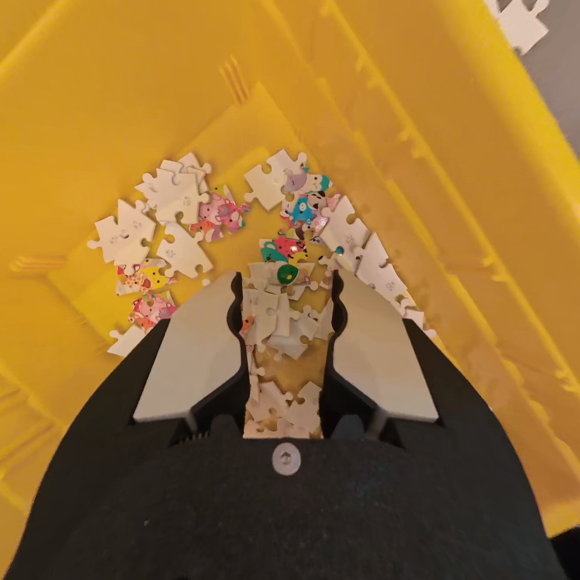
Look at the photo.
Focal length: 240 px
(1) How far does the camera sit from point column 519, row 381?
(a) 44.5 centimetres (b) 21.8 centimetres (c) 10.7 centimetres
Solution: (c) 10.7 centimetres
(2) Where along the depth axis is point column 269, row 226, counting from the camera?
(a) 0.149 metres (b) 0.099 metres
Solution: (a) 0.149 metres
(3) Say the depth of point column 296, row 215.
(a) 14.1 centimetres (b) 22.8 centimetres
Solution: (a) 14.1 centimetres
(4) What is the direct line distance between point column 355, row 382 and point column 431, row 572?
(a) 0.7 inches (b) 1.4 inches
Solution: (b) 1.4 inches
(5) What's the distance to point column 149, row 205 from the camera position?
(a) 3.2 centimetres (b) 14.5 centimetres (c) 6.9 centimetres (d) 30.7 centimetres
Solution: (b) 14.5 centimetres
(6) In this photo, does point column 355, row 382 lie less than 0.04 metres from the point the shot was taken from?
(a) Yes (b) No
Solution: (b) No
